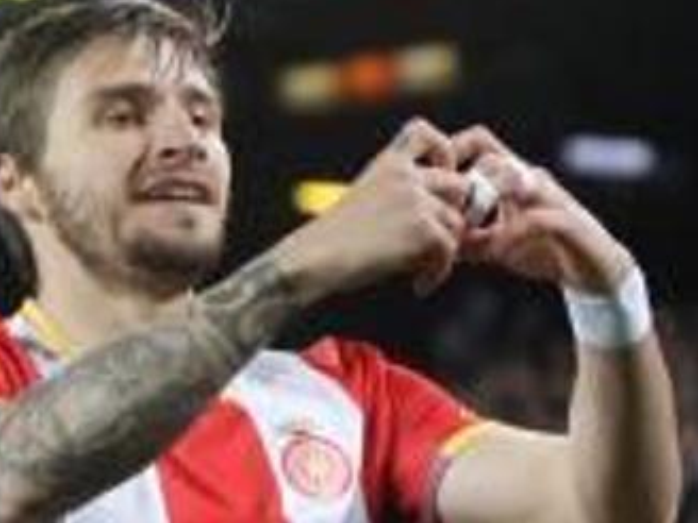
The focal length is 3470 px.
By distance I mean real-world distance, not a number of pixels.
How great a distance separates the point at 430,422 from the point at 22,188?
50 centimetres

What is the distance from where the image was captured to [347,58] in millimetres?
21445

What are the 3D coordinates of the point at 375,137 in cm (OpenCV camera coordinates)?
(18, -82, 2300)

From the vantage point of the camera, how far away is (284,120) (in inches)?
888

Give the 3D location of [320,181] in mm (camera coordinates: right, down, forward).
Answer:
(-186, -518, 22518)

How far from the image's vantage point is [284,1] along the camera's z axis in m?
15.4

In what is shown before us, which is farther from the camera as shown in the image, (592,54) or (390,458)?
(592,54)

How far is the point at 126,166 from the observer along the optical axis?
334 centimetres

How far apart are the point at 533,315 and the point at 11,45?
56.7 feet

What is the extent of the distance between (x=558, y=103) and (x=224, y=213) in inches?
745

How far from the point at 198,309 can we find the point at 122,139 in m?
0.29

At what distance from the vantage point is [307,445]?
350cm

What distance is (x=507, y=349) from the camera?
20.3 m

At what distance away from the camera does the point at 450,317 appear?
72.5 ft

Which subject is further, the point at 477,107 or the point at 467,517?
the point at 477,107

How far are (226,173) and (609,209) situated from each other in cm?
2000

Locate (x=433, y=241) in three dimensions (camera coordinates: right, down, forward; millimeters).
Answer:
(73, -18, 3025)

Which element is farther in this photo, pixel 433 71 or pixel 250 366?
pixel 433 71

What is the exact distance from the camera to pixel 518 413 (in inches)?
737

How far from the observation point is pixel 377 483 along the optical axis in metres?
3.57

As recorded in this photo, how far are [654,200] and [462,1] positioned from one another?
4623mm
